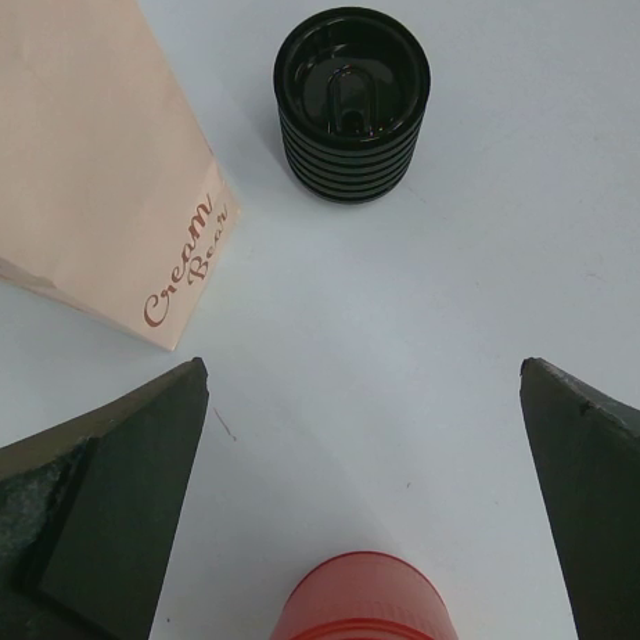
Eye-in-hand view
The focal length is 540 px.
How wide does the black ribbed takeout coffee cup at <352, 72> measure? Reply in plain English. -> Close to 8.7 cm.
what depth is the red cup at <360, 594> at
Reply in plain English. -> It's 23.2 cm away.
Along the viewing direction, how far away is the tan paper bag at <72, 183>? Reply in plain English. -> About 21.0 cm.
How far does the black ribbed takeout coffee cup at <352, 72> lie from the point of view of this shot? Reply in plain English. -> Its depth is about 32.8 cm.
